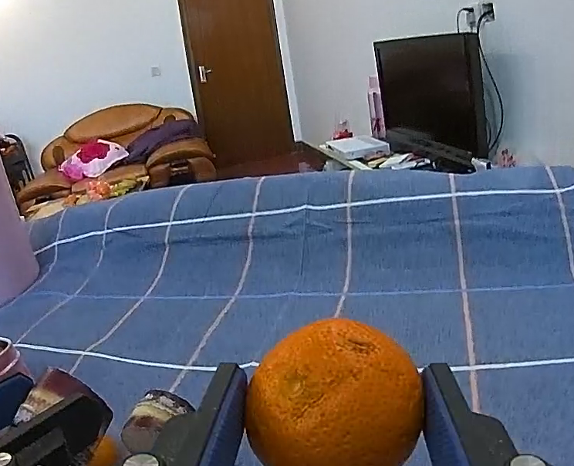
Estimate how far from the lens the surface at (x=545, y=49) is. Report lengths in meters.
approx. 1.232 m

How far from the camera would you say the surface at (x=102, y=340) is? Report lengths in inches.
approx. 13.6 in

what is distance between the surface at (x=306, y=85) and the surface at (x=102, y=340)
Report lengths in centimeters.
approx. 385.9 cm

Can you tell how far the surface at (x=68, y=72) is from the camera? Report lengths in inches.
approx. 151.5 in

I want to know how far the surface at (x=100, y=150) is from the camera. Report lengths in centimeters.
approx. 337.8 cm

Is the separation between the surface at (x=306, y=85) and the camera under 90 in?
no

